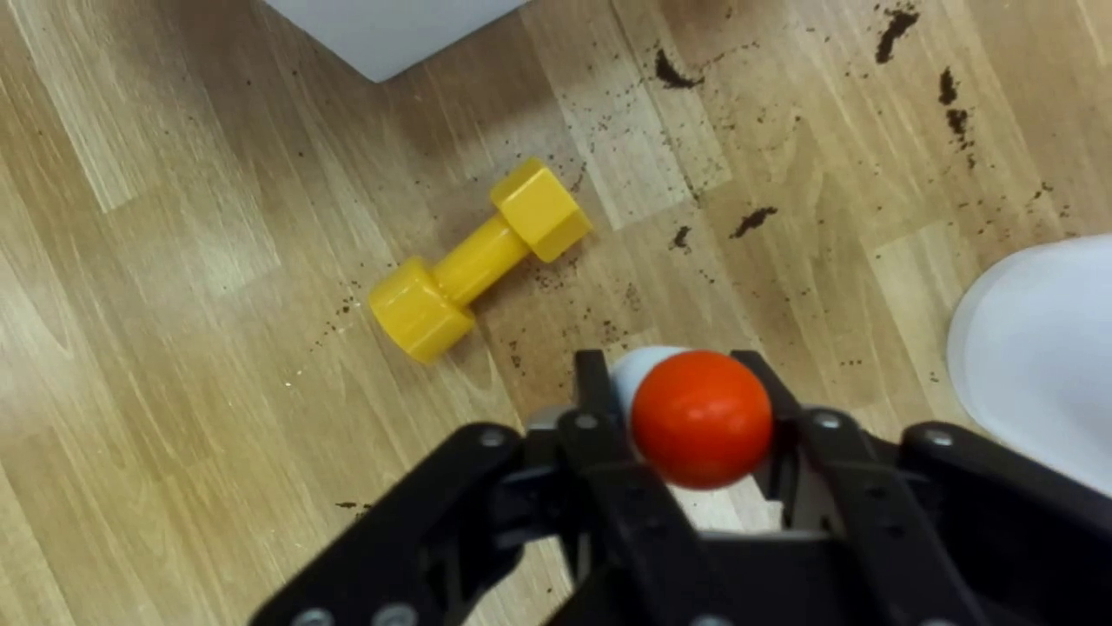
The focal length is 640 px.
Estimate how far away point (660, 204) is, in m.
0.205
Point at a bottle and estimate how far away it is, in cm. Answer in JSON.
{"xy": [701, 420], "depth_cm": 13.2}
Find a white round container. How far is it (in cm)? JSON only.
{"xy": [1042, 349], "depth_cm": 15.5}
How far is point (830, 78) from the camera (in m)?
0.197
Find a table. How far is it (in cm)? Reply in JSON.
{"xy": [216, 436], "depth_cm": 22.8}
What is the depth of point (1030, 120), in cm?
19.2
